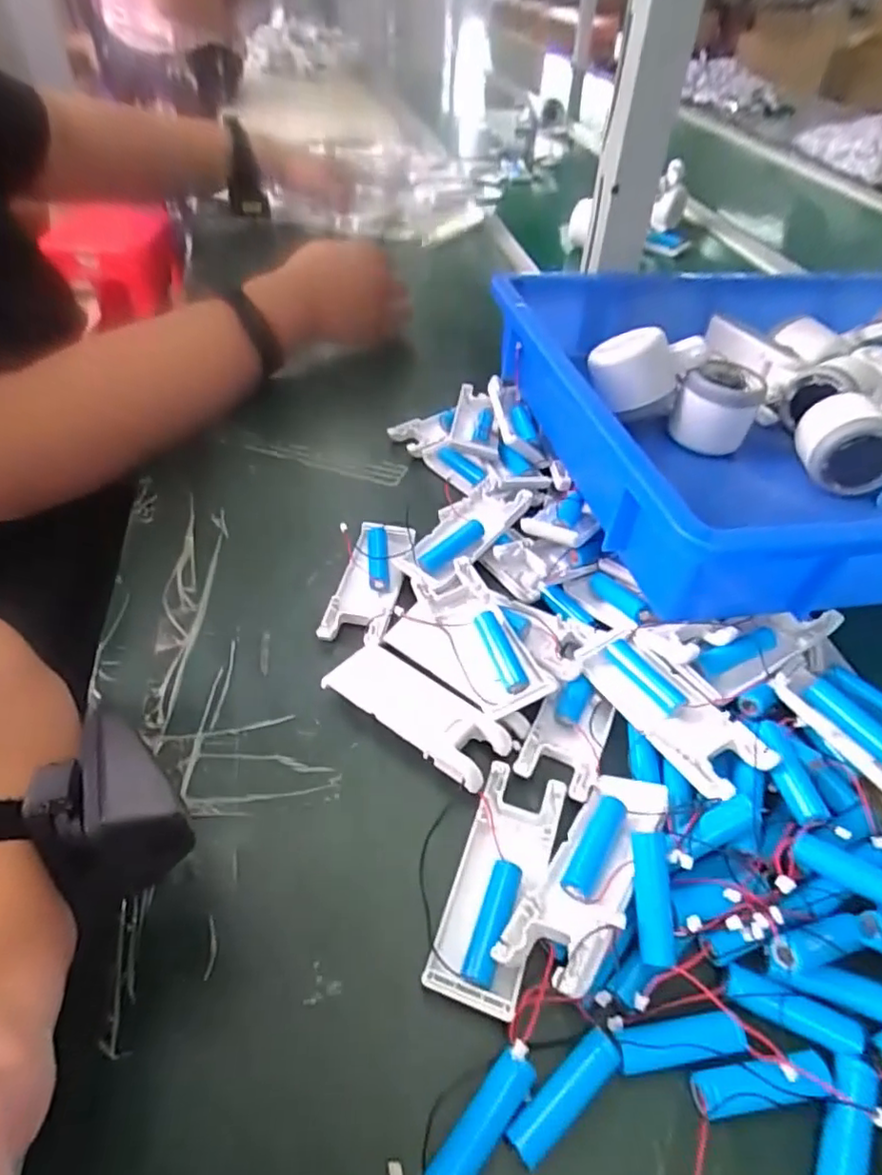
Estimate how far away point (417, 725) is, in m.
0.329
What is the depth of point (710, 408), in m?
0.454
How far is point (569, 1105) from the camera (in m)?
0.227
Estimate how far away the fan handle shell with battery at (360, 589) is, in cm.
40.9
